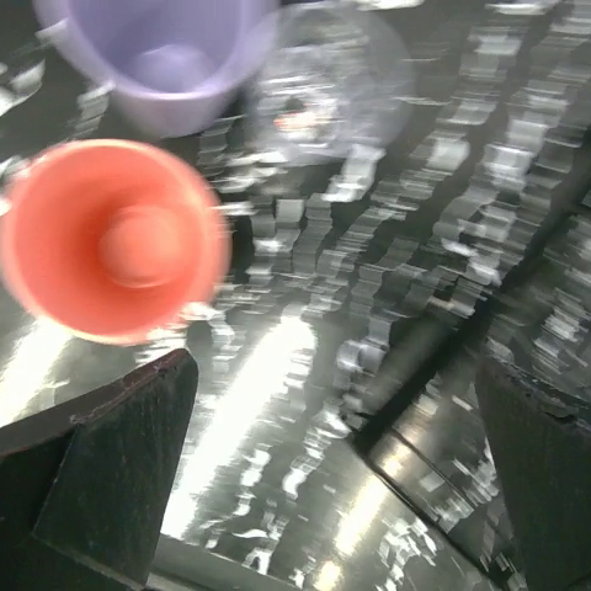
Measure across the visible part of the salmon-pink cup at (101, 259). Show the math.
Real size: about 8.7 cm
Opposite edges: (65, 328), (159, 149)
Size in the image = sqrt((159 - 65)^2 + (328 - 149)^2) = 202 px
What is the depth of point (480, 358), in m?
0.416
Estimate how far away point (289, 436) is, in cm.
36.9
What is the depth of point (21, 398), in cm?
31.0
